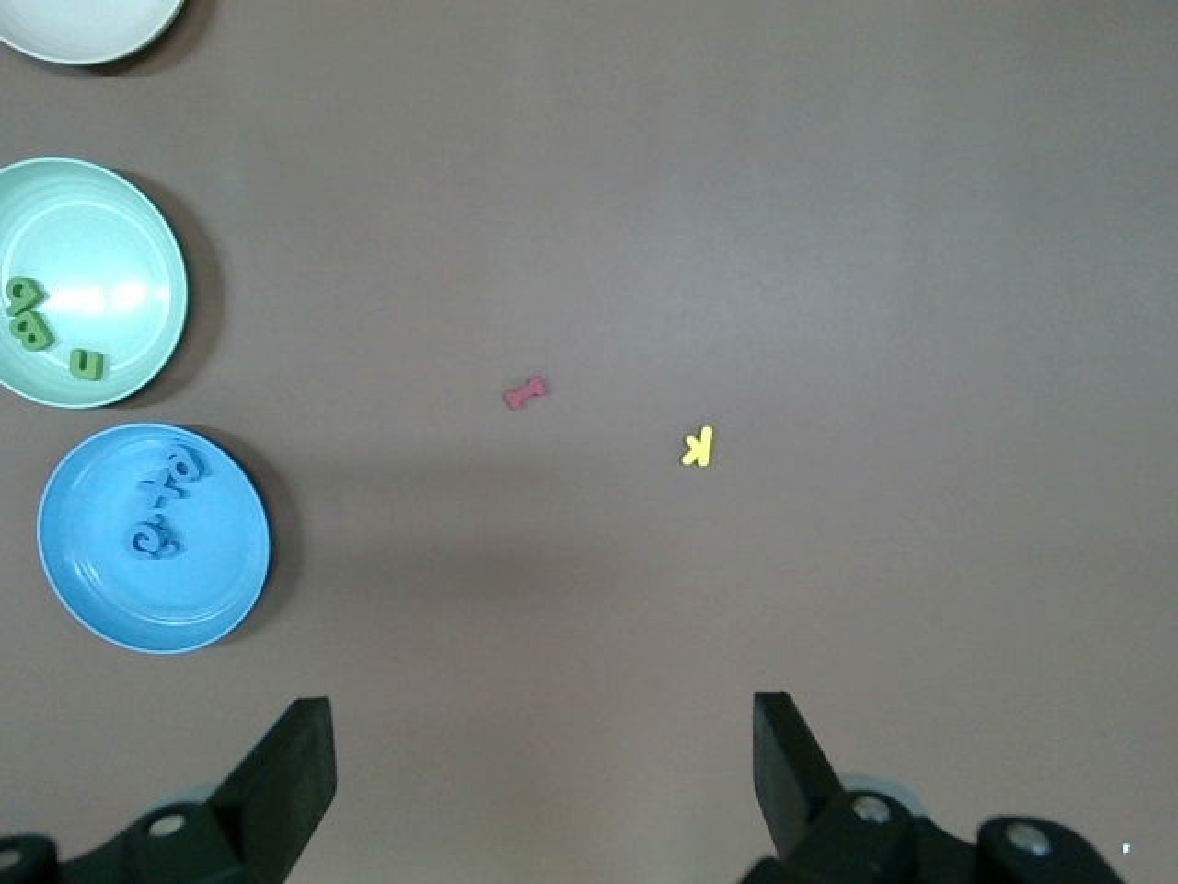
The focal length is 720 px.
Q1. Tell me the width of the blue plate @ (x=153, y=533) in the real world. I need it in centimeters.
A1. 19.7cm

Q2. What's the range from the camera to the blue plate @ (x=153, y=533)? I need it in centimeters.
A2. 60.2cm

